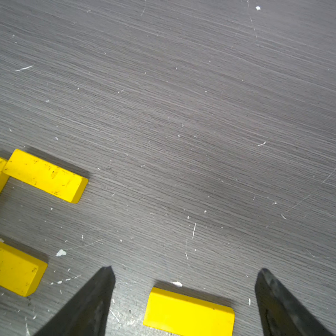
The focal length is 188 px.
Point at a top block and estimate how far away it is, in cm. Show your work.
Pixel: (45, 175)
Edges: (8, 160), (83, 192)
Span in the image = sqrt((83 - 8)**2 + (192 - 160)**2) = 82 px
Real span ~ 9.7 cm
Distance from the camera = focal length * real span / span in the image = 188 * 9.7 / 82 = 22.2 cm
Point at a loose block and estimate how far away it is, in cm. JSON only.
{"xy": [189, 312], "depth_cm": 18.8}
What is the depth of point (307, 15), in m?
0.29
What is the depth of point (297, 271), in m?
0.21
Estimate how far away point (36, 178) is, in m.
0.22
